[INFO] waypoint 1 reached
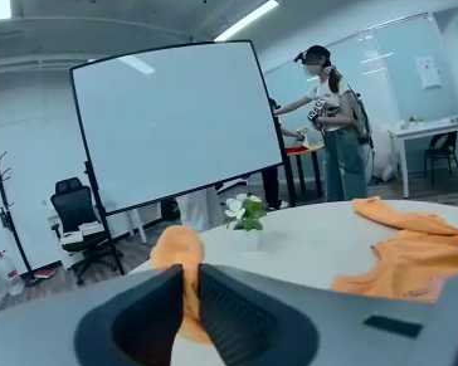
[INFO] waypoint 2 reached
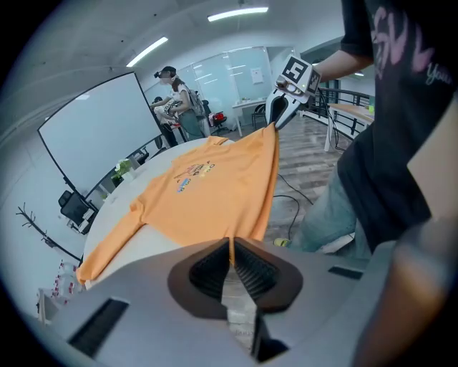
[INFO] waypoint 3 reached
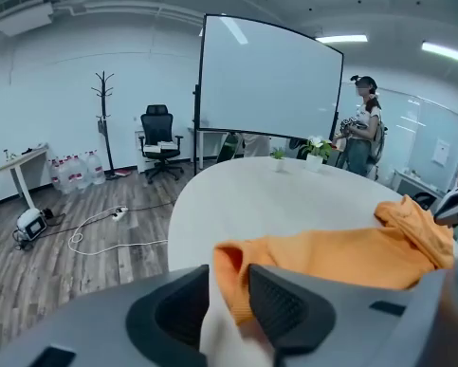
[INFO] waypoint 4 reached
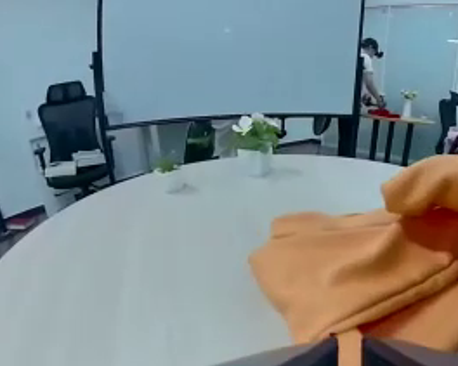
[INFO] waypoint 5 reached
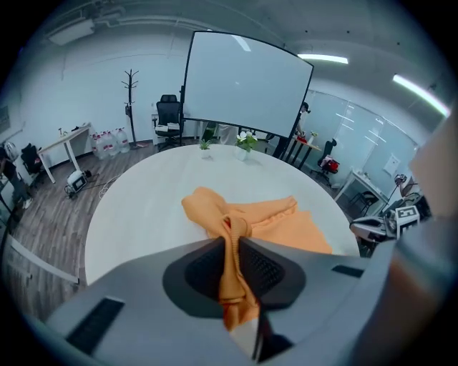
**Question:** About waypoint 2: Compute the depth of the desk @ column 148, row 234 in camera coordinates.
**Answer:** The desk @ column 148, row 234 sits about 0.7 feet away.

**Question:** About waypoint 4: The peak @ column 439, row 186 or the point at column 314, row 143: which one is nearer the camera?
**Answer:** The peak @ column 439, row 186, I think.

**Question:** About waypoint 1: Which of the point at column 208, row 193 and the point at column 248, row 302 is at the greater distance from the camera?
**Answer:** The more distant is the point at column 208, row 193.

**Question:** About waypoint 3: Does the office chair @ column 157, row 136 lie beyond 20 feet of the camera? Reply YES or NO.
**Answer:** NO

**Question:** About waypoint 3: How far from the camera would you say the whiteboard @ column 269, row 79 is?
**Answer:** The camera is 3.1 feet from the whiteboard @ column 269, row 79.

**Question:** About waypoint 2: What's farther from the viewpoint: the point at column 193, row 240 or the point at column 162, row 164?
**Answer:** The farther one is the point at column 162, row 164.

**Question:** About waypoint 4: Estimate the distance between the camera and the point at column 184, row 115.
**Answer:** The camera is 4.0 feet from the point at column 184, row 115.

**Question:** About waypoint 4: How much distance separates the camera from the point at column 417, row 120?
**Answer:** That's 7.2 feet.

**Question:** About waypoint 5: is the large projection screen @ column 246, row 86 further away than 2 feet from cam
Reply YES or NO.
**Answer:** YES

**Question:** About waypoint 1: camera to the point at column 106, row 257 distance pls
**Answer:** 6.5 feet from the camera.

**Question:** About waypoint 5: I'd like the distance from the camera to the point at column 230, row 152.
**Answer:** About 2.1 feet.

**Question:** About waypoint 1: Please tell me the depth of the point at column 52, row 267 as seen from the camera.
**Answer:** Its depth is about 5.6 feet.

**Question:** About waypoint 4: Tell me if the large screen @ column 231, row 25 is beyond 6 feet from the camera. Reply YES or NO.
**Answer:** NO

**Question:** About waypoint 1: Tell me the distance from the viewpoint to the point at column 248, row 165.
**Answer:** Maybe 4.0 feet.

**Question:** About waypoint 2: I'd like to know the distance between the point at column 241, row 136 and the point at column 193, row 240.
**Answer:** About 9.0 feet, straight-line.

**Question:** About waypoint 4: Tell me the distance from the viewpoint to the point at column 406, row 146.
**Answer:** Somewhere near 8.2 feet.

